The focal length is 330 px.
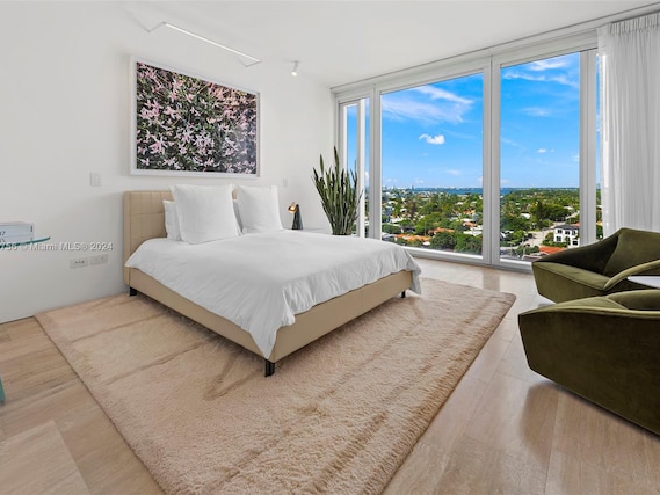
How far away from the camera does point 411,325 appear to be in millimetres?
2440

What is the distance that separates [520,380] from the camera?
176cm

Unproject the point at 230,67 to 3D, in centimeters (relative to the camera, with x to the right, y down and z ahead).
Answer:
(-116, -209, 388)

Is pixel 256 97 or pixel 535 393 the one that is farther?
pixel 256 97

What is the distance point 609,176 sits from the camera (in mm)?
3272

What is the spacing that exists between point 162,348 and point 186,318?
0.50m

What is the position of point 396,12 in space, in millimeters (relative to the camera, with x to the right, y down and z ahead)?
(635, -2248, 3159)

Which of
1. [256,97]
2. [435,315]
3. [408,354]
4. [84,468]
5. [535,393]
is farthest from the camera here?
[256,97]

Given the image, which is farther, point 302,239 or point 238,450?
point 302,239

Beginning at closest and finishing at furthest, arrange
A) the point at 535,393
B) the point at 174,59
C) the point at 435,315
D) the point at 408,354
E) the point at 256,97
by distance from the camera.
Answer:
1. the point at 535,393
2. the point at 408,354
3. the point at 435,315
4. the point at 174,59
5. the point at 256,97

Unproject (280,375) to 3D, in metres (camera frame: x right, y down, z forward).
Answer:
(-0.27, 0.70, 1.84)

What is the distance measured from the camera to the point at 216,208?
320 centimetres

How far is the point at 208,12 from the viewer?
3144 millimetres

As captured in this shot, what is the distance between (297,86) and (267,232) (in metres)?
2.54

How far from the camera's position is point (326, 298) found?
207 cm

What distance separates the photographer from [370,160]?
5.27 m

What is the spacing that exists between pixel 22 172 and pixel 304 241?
2224mm

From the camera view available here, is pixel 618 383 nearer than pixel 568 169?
Yes

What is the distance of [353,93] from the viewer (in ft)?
17.5

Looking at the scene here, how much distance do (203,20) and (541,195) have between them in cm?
416

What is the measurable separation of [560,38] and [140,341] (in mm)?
4941

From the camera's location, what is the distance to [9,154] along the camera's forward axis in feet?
8.28

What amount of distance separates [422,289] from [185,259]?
7.19ft
